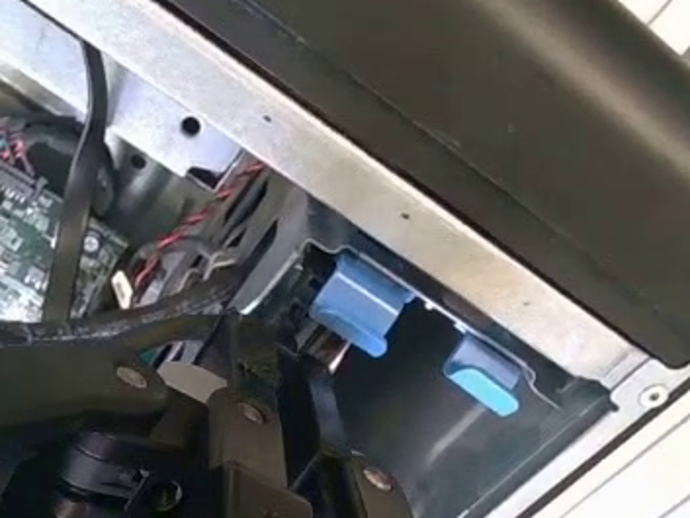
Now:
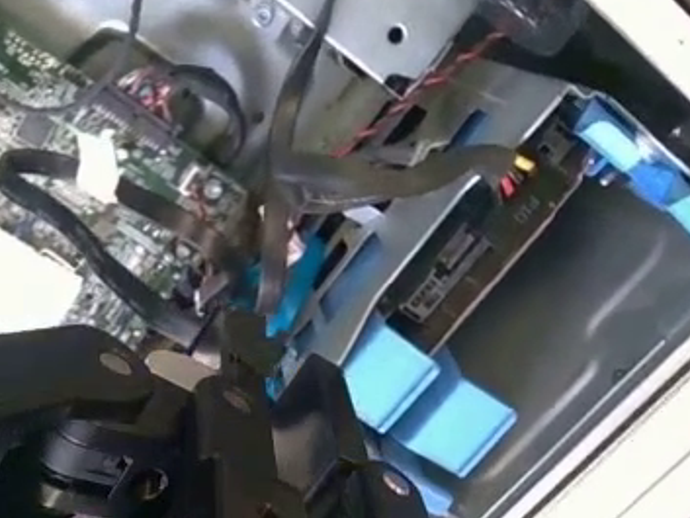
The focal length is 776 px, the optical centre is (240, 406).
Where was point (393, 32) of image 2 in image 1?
[188, 122]
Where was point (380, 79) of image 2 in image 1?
[180, 171]
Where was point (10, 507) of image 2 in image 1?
on the gripper
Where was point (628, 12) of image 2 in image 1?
[327, 183]
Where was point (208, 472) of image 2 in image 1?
on the gripper
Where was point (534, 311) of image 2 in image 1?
[394, 416]
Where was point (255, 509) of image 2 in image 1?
on the gripper
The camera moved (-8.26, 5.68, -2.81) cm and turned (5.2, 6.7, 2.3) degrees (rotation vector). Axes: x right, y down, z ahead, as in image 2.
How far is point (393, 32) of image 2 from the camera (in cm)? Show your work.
Match in image 1: (188, 122)
Lens distortion: small
Corrected for the turn = (188, 122) rotated by (-5.2, -6.7, -2.3) degrees = (89, 200)
Parallax in x = 89 - 393 = -304 px
Pixels from centre = 89 - 240 = -151 px
Depth = (focal length · move right - pixels from centre · move ahead) / parallax = (776 · (-8.26) - (-151) · (-2.81)) / (-304) = (-6409.76 - 424.31) / (-304) = -6834.07 / (-304) = 22.5 cm
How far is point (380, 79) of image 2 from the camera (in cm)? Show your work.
Match in image 1: (180, 171)
Lens distortion: small
Corrected for the turn = (180, 171) rotated by (-5.2, -6.7, -2.3) degrees = (82, 247)
Parallax in x = 82 - 380 = -298 px
Pixels from centre = 82 - 240 = -158 px
Depth = (focal length · move right - pixels from centre · move ahead) / parallax = (776 · (-8.26) - (-158) · (-2.81)) / (-298) = (-6409.76 - 443.98) / (-298) = -6853.74 / (-298) = 23.0 cm
